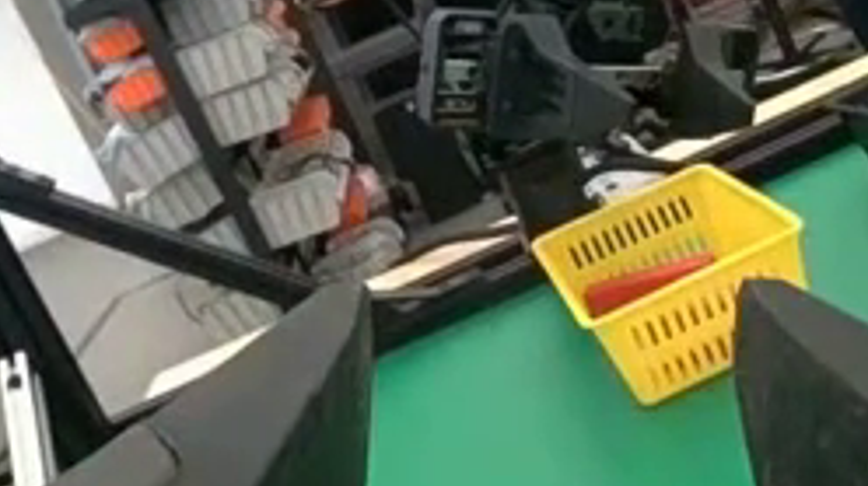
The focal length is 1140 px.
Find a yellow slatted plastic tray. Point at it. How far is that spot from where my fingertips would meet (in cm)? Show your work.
Where the fingertips would meet: at (550, 327), depth ≈ 10.9 cm
Yellow slatted plastic tray: at (694, 215), depth ≈ 65.4 cm
Ahead = object depth - fingertip depth = 65.4 - 10.9 = 54.5 cm
Right of the fingertips ≈ 13.6 cm
Down from the fingertips ≈ 2.8 cm
Total distance = √(ahead² + right² + down²) = √(54.5² + 13.6² + 2.8²) = 56.2 cm
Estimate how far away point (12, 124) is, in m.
4.89
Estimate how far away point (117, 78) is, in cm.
277.7
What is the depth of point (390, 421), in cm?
65.6
